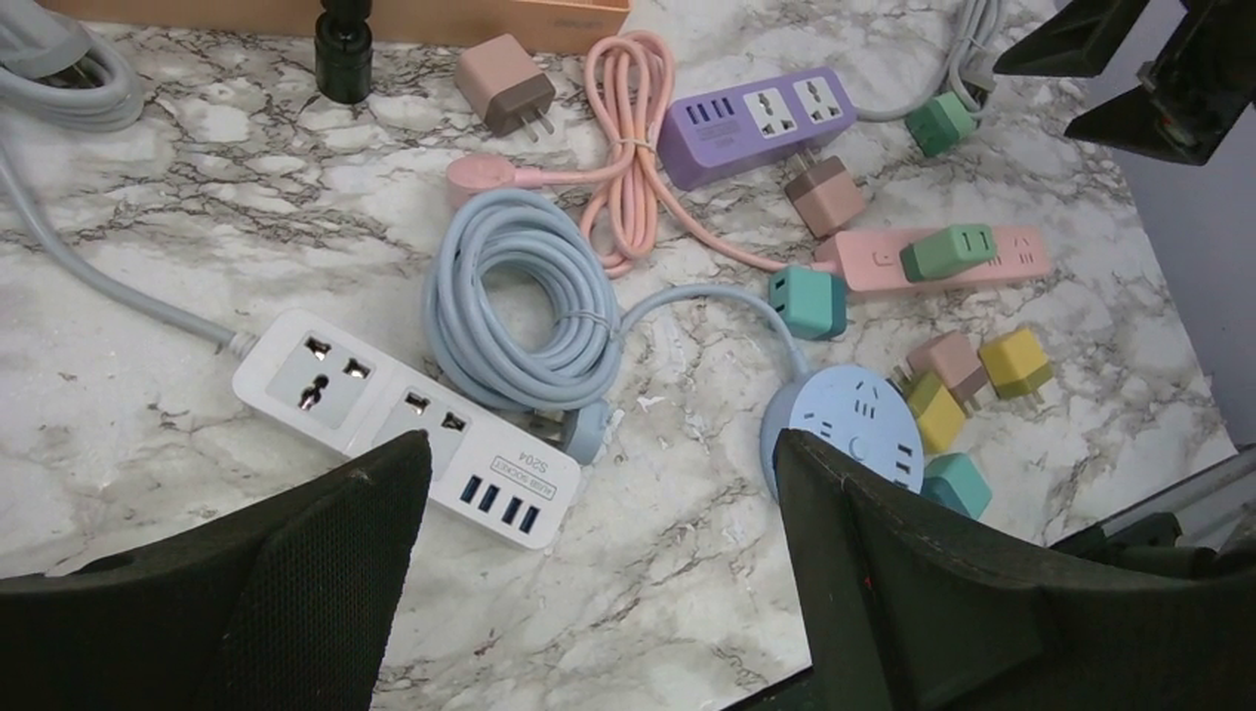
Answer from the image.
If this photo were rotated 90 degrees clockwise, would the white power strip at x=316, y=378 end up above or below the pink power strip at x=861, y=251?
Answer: Above
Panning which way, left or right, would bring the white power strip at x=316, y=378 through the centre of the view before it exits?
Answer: Left
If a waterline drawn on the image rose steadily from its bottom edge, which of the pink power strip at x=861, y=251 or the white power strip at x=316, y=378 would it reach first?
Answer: The white power strip
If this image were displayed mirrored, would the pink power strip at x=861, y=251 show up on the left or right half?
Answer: Left
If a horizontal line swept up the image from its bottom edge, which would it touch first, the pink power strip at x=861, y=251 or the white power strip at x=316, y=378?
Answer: The white power strip
